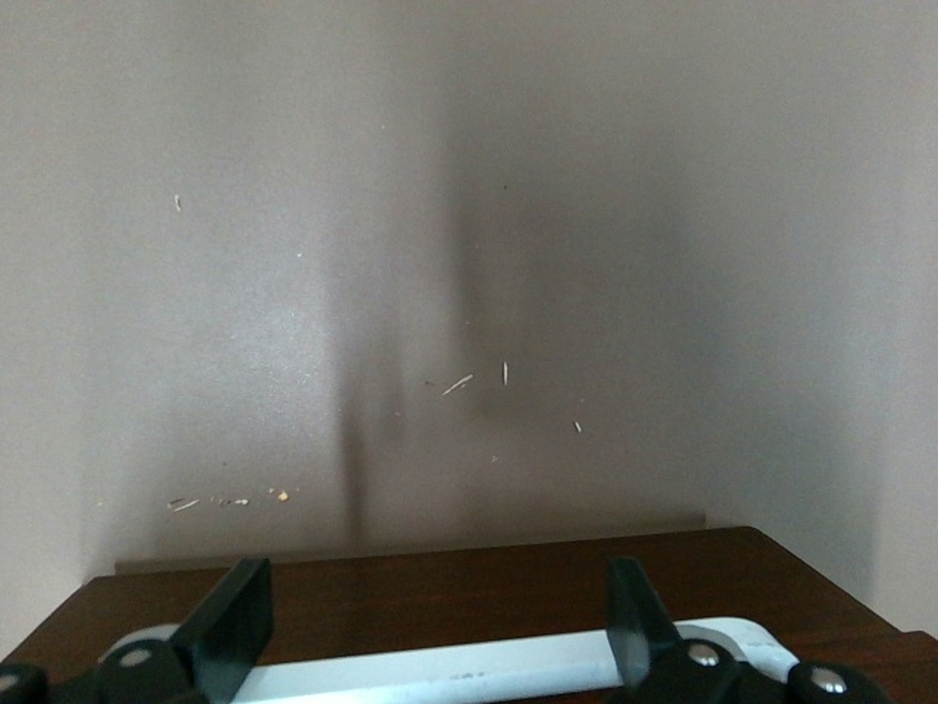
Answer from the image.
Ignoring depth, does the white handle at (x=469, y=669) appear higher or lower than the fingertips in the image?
lower
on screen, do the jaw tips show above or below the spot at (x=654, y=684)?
above
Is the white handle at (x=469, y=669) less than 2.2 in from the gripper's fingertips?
yep
